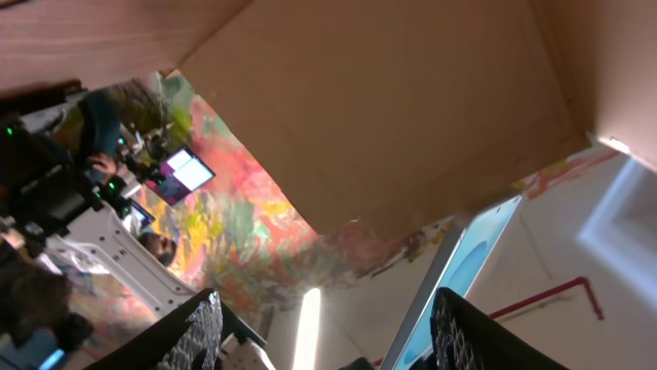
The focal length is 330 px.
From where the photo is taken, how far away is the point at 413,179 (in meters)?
0.957

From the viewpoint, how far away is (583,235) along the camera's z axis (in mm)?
2605

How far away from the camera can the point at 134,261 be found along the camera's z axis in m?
0.430

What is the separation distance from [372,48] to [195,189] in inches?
84.09

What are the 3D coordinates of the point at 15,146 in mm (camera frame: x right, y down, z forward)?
(-384, -48, 404)

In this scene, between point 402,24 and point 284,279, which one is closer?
point 402,24

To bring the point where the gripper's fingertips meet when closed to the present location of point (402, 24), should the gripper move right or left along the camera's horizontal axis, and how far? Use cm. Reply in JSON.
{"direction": "right", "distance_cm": 17.3}

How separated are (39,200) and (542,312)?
3.032 m

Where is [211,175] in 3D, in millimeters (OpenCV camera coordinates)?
(-900, -81, 2554)

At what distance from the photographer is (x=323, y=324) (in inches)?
126.68

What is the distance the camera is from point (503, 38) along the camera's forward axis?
0.764 metres

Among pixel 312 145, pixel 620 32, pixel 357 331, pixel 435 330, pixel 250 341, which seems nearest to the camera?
pixel 435 330

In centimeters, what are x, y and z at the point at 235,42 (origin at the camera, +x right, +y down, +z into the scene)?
(-23.5, -35.9, 83.1)

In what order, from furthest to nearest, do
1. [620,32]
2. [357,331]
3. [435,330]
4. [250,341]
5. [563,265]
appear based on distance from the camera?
[357,331] → [563,265] → [620,32] → [250,341] → [435,330]

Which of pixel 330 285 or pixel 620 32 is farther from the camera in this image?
pixel 330 285

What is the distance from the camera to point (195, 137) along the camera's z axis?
8.118 ft

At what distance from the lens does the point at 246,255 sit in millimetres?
3040

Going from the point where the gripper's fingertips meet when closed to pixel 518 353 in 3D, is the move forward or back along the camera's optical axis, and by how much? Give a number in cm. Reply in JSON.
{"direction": "back", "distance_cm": 3.6}

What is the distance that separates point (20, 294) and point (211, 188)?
131.7cm

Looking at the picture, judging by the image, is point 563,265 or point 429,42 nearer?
point 429,42

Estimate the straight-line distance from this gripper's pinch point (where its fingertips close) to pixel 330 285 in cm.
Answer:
325.0

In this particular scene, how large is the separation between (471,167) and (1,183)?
951 mm

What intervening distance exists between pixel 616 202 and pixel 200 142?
3266 millimetres

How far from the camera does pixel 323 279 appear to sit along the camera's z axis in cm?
317.6

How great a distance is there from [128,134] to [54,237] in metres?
1.943

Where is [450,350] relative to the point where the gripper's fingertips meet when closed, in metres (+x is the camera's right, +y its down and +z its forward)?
(0.032, 0.008, -0.012)

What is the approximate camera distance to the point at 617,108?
2.225ft
